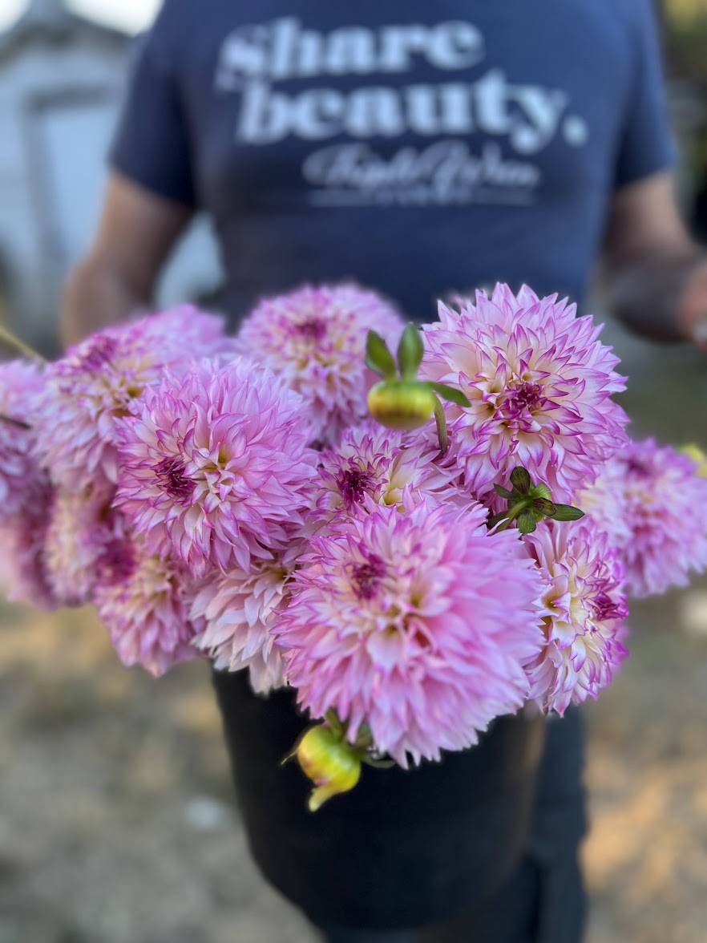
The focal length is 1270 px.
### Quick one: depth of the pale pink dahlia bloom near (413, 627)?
75.2 centimeters

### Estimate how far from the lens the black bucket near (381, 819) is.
101.3 centimeters

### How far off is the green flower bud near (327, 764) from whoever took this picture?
77.8 centimeters

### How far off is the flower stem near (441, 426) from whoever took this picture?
80.1 centimeters

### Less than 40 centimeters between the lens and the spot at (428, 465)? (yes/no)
no

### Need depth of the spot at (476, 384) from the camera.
81.4 centimeters

